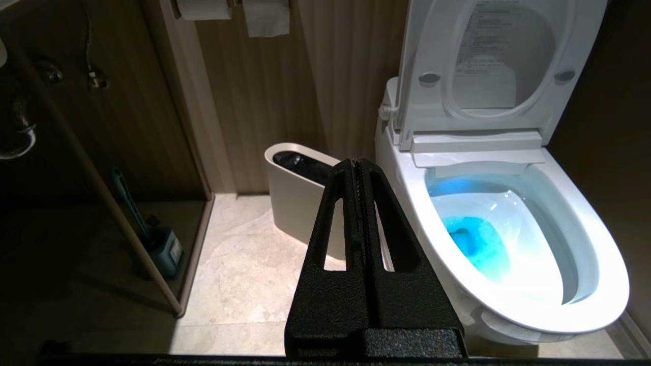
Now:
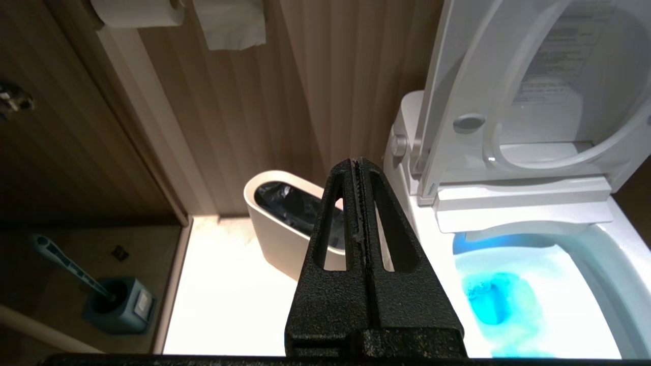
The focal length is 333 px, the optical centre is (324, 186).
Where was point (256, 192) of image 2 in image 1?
[273, 157]
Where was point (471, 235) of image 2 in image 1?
[439, 173]
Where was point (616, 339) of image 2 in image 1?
[550, 248]
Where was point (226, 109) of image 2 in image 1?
[253, 91]
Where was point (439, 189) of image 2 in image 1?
[414, 136]
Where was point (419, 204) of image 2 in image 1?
[400, 150]
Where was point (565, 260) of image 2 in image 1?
[514, 198]
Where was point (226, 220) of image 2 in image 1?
[243, 197]
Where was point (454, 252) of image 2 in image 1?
[430, 192]
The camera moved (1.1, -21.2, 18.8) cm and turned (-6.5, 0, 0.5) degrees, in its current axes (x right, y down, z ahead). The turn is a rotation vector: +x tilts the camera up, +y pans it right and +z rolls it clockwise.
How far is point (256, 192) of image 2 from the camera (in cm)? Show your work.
Match in image 1: (273, 157)
Lens distortion: small
With the camera's turn undone = (273, 157) rotated by (6.5, 0, -0.5) degrees = (272, 119)
Parallax in y = 119 - 192 = -73 px
Pixels from centre = 119 - 186 = -67 px
Depth = (focal length × move down - pixels from centre × move ahead) / parallax = (333 × (-21.2) - (-67) × 18.8) / (-73) = (-7059.6 - (-1259.6)) / (-73) = -5800 / (-73) = 79.5 cm
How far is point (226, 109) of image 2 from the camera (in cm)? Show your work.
Match in image 1: (253, 91)
Lens distortion: small
With the camera's turn undone = (253, 91) rotated by (6.5, 0, -0.5) degrees = (249, 49)
Parallax in y = 49 - 109 = -60 px
Pixels from centre = 49 - 186 = -137 px
Depth = (focal length × move down - pixels from centre × move ahead) / parallax = (333 × (-21.2) - (-137) × 18.8) / (-60) = (-7059.6 - (-2575.6)) / (-60) = -4484 / (-60) = 74.7 cm
